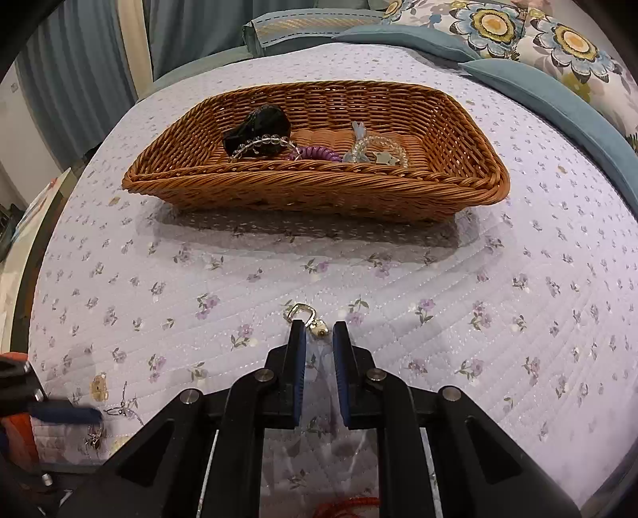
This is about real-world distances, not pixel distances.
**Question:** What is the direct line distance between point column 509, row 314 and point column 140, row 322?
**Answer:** ~24.7 cm

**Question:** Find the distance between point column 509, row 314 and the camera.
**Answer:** It's about 11.9 cm away.

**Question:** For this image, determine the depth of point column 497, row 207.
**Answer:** Approximately 17.2 cm.

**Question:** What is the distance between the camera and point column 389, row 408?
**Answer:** 6.2 cm.

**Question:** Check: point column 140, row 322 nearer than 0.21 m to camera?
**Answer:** Yep.

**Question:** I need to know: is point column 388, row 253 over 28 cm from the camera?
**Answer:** Nope.

